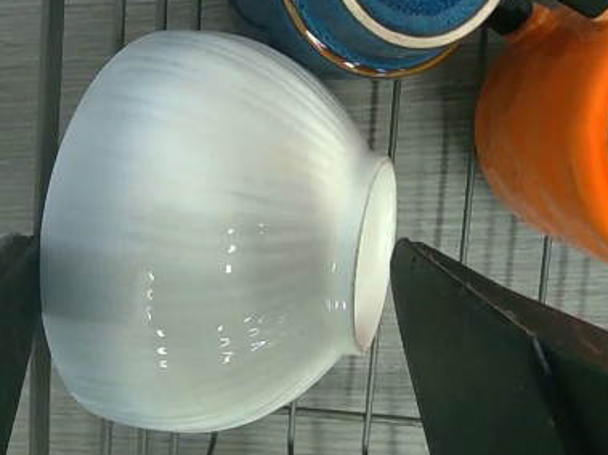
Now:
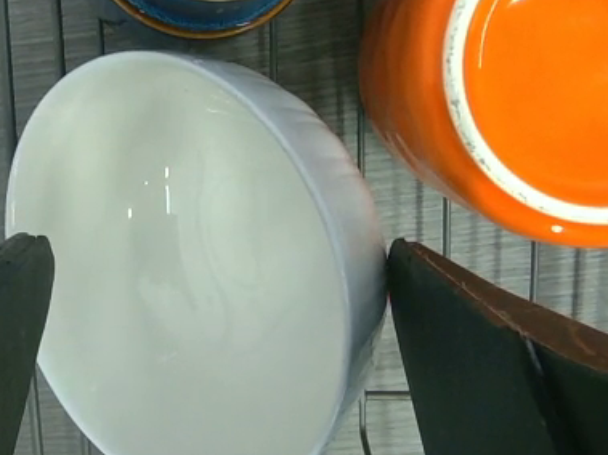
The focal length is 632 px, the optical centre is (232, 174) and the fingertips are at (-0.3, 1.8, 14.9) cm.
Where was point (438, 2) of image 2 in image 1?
out of view
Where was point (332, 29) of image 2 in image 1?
[447, 74]
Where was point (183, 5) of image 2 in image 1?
[374, 47]
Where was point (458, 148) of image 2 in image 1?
out of view
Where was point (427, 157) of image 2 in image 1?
[579, 207]
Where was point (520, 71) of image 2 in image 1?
out of view
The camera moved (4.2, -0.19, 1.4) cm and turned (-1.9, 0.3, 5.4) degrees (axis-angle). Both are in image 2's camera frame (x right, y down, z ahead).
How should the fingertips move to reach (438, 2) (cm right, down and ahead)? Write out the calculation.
Same point in image 1: out of view, so can't triangulate
Estimated depth ≈ 13.1 cm
Right of the camera = (x − centre x) × depth ÷ focal length = (438 − 232) × 13.1 ÷ 632 = 4.3 cm
Down from the camera = (y − centre y) × depth ÷ focal length = (2 − 174) × 13.1 ÷ 632 = -3.6 cm
Offset = (right, down, depth) − fingertips = (4.3, -3.6, 13.1) − (-0.3, 1.8, 14.9) = (4.6, -5.4, -1.8) cm
Between the fingers? no
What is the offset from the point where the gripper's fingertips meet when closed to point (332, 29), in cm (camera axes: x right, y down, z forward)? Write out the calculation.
Same point in image 1: (447, 74)
Lens distortion: small
With the camera's turn undone = (447, 74) rotated by (1.9, -0.3, -5.4) degrees = (433, 33)
Shift in x = 433 − 332 = 101 px
Pixels from centre = 433 − 232 = 201 px
Depth = (focal length × move right − pixels from centre × move ahead) ÷ shift = (632 × 4.2 − 201 × 1.4) ÷ 101 = (2654.4 − 281.4) ÷ 101 = 2373 ÷ 101 = 23.5 cm
Right of the camera = (x − centre x) × depth ÷ focal length = (332 − 232) × 23.5 ÷ 632 = 3.7 cm
Down from the camera = (y − centre y) × depth ÷ focal length = (29 − 174) × 23.5 ÷ 632 = -5.4 cm
Offset = (right, down, depth) − fingertips = (3.7, -5.4, 23.5) − (-0.3, 1.8, 14.9) = (4.0, -7.2, 8.6) cm
Between the fingers? no
